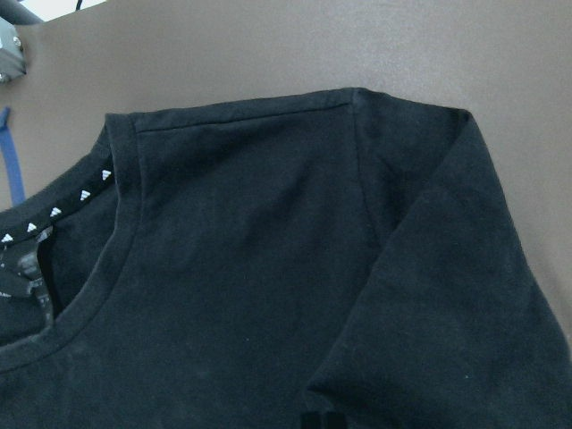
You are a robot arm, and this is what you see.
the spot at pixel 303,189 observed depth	9.0 inches
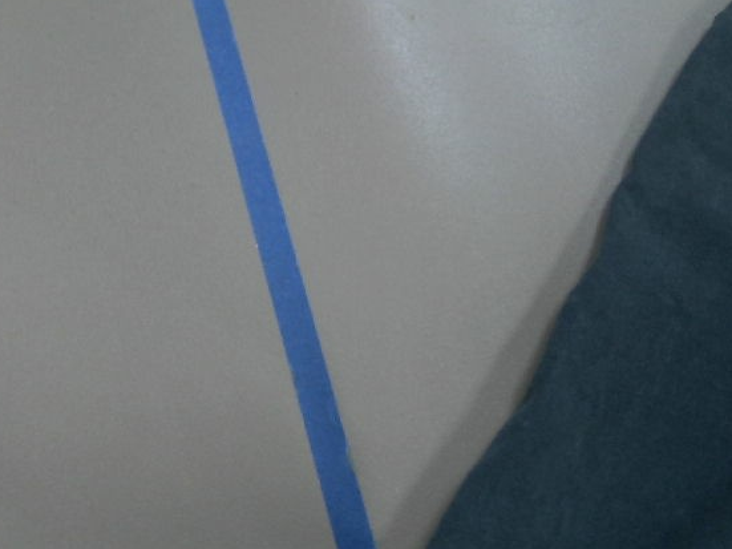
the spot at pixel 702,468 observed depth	7.0 inches
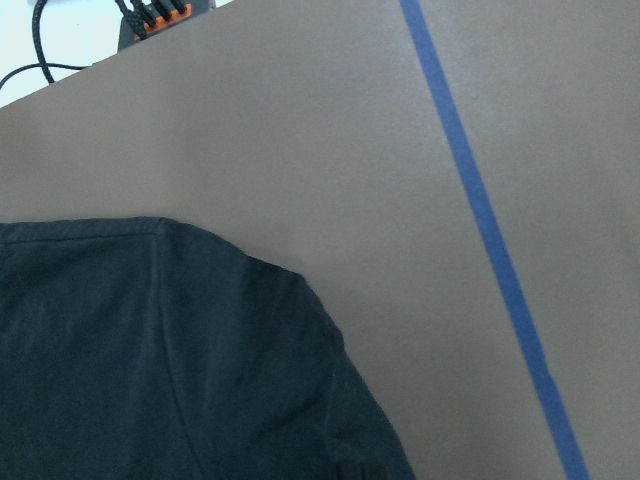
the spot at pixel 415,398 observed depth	9.6 inches
